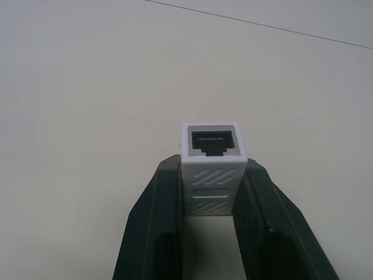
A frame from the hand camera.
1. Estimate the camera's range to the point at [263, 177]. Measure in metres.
0.073 metres
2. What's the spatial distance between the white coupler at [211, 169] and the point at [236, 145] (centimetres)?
1.1 centimetres
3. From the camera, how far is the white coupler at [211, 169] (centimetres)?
7.3 centimetres
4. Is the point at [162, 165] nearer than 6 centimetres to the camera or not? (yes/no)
No
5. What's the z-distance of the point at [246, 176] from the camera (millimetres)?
74 millimetres
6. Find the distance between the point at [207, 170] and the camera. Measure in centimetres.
7.3 centimetres
